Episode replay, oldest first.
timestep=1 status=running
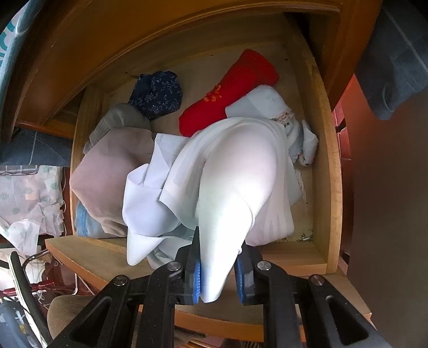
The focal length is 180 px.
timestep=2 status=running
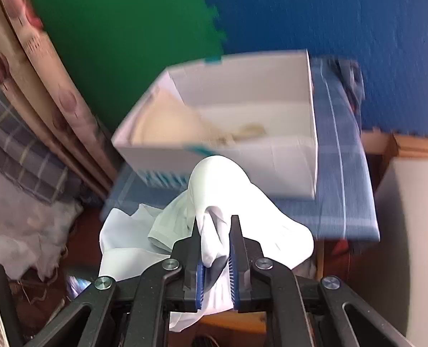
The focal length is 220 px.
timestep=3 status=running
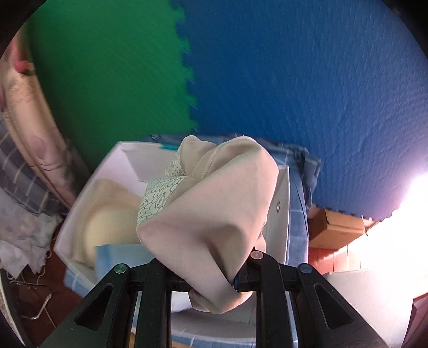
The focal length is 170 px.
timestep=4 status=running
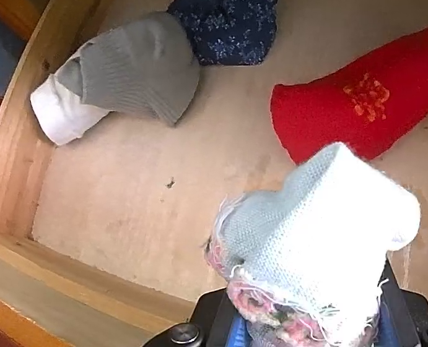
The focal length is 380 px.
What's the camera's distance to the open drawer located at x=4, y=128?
27.6 cm
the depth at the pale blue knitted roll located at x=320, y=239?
7.7 cm
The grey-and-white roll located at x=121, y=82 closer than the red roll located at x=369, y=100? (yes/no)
no
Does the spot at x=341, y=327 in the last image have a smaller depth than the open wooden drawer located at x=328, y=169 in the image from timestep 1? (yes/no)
yes
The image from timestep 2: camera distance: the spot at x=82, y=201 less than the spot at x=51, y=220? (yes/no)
no
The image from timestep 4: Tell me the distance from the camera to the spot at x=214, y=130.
27.7 cm
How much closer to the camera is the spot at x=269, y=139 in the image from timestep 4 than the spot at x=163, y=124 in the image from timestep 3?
19.8 cm
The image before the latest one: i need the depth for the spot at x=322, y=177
44.4 cm
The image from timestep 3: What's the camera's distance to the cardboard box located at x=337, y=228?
51.8 cm
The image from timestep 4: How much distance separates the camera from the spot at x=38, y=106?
27.7 cm
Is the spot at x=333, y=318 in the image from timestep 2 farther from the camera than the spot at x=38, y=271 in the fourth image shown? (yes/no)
no
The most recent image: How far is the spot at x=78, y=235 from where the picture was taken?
29.5 cm
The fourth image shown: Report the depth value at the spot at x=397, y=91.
18.9 cm
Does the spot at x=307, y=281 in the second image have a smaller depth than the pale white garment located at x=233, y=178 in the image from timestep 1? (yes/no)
yes
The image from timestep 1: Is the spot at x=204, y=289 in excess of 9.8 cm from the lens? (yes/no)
no
